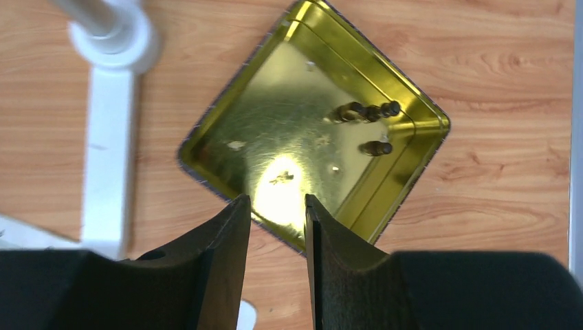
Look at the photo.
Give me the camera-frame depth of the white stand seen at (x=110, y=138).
roughly 23.0 cm
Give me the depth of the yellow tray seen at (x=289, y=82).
roughly 27.5 cm
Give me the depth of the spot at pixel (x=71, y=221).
roughly 24.3 cm
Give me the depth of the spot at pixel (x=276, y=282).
roughly 28.2 cm
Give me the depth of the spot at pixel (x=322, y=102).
roughly 28.3 cm
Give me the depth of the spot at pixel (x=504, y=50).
roughly 33.2 cm
